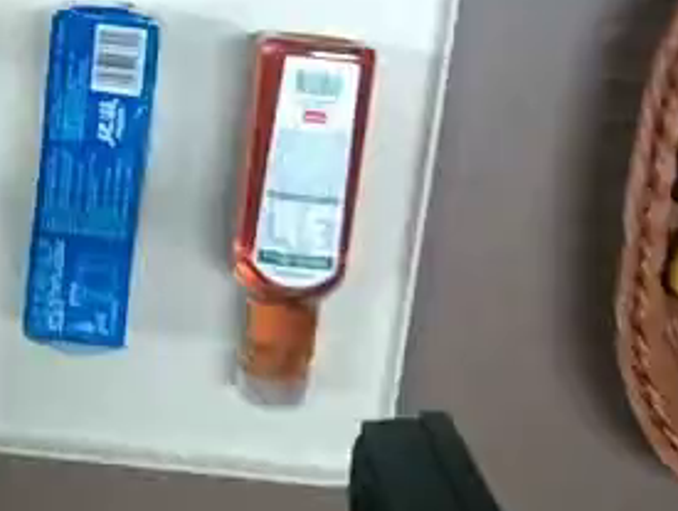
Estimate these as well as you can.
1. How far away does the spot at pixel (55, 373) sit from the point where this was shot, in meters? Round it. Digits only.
0.56
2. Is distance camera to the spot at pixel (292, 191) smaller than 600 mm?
yep
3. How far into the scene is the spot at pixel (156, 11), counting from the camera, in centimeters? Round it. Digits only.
51
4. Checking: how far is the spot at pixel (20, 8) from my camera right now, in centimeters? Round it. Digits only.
50
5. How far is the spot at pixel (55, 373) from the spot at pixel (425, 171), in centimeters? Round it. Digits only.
25
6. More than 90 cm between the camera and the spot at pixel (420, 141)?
nope
